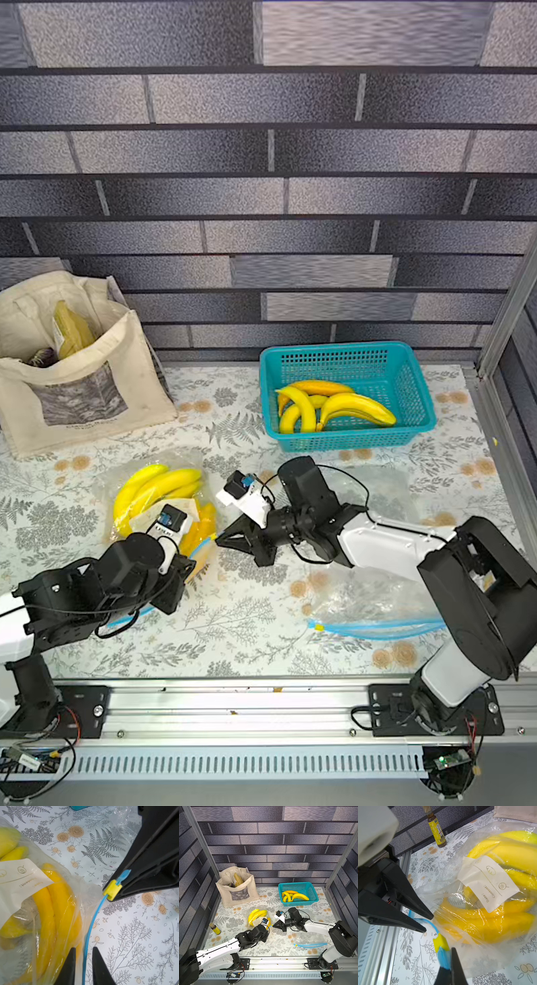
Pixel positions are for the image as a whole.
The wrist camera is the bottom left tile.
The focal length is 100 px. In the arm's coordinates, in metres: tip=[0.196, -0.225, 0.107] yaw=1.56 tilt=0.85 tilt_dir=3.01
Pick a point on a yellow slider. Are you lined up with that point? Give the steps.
Yellow slider: pixel (112, 890)
Where the gripper would land if lowered straight down: (75, 944)
Error right in the image ≈ 0.020 m
Error up in the image ≈ 0.045 m
Image right, in the arm's axes = (cos(yaw), sin(yaw)) = (cos(1.56), sin(1.56)) = (0.011, 1.000)
Image up, in the arm's axes = (-sin(yaw), cos(yaw)) = (-1.000, 0.011)
Move = error right * image right + error up * image up = 0.020 * (0.011, 1.000) + 0.045 * (-1.000, 0.011) = (-0.045, 0.020) m
New position = tip + move = (0.196, -0.225) + (-0.045, 0.020) = (0.151, -0.205) m
Distance to move = sqrt((-0.045)^2 + 0.020^2) = 0.049 m
Lined up (within 0.02 m)? 0.049 >= 0.02, so no
